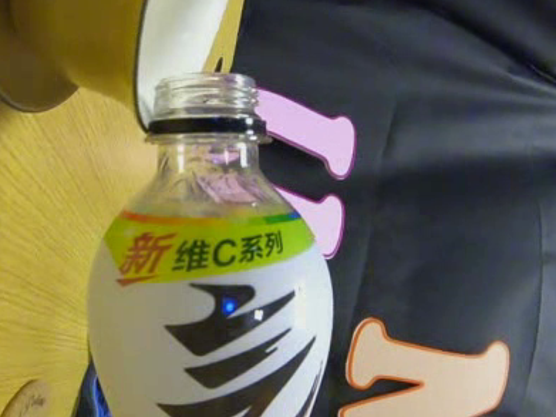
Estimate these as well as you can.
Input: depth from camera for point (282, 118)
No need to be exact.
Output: Depth: 784 mm.
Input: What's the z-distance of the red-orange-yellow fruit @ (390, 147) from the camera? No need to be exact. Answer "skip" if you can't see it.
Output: skip
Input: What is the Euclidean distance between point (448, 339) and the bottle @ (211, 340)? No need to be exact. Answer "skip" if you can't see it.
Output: About 747 mm.
